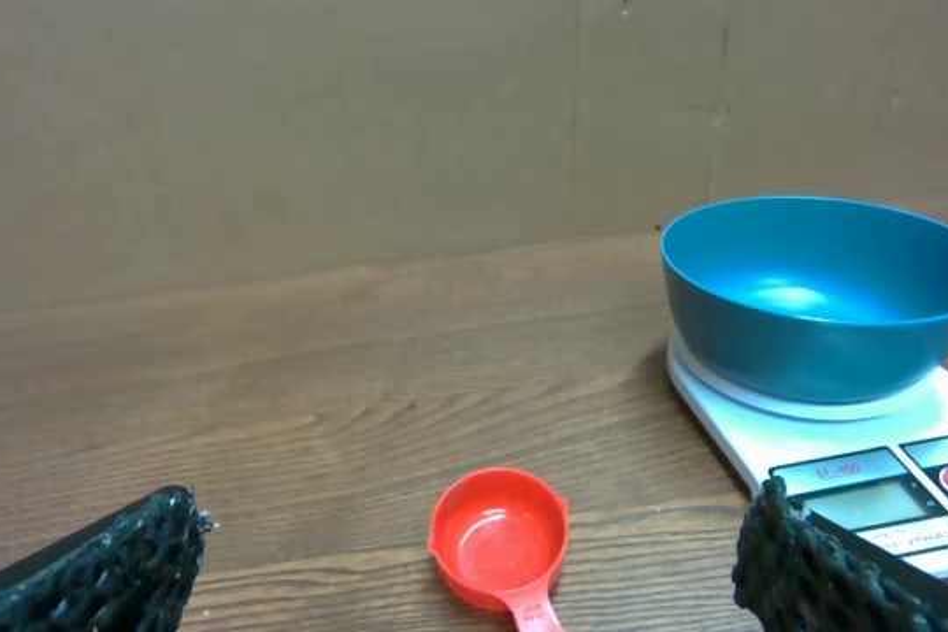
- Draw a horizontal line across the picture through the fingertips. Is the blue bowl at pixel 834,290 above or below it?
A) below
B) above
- B) above
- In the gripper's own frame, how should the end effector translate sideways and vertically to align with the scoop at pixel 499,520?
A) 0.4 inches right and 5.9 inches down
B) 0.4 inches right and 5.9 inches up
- A) 0.4 inches right and 5.9 inches down
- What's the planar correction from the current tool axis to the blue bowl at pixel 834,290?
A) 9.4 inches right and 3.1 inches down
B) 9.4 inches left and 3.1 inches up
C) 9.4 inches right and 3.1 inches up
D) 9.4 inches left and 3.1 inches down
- A) 9.4 inches right and 3.1 inches down
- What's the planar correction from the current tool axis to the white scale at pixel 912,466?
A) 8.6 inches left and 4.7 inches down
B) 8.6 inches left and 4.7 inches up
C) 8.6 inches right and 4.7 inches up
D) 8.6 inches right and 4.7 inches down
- D) 8.6 inches right and 4.7 inches down
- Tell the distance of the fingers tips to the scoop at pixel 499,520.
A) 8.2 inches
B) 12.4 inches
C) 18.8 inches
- A) 8.2 inches
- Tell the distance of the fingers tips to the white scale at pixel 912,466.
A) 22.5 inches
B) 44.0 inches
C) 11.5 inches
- C) 11.5 inches
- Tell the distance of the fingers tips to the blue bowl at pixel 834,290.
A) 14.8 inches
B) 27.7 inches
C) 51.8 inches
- A) 14.8 inches
